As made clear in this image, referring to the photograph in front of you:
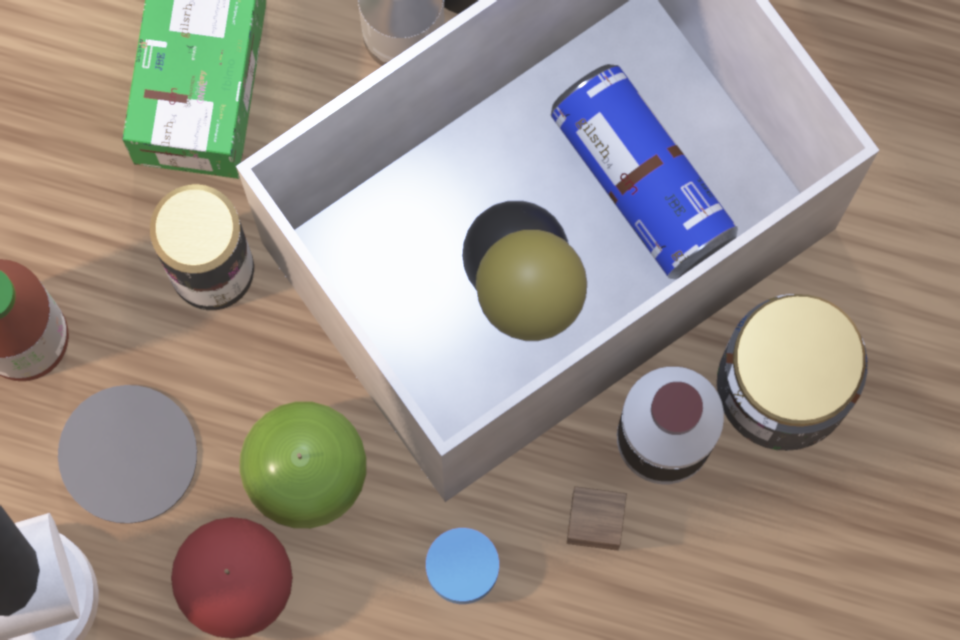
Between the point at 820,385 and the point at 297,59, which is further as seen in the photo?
the point at 297,59

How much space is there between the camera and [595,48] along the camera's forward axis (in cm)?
202.8

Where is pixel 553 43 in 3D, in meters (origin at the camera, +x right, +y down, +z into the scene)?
(0.046, -0.173, 2.004)

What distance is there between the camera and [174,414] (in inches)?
78.21

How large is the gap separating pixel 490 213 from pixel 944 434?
31.5 cm

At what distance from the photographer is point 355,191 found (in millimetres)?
2012

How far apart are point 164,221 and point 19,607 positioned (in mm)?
240

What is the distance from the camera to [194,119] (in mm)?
1951

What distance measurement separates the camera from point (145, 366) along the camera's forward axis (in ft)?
6.548

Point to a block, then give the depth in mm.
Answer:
[596, 518], 1947 mm

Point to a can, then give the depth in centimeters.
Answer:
(643, 170), 196.1 centimeters

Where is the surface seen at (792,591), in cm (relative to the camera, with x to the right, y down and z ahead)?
(19.3, 16.7, 197.2)

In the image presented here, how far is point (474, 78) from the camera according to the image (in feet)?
6.397

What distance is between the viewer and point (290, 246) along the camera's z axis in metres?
1.804

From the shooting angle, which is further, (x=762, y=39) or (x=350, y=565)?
(x=350, y=565)

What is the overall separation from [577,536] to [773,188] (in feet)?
0.845

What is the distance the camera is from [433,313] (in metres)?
1.999

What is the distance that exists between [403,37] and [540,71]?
0.118 m
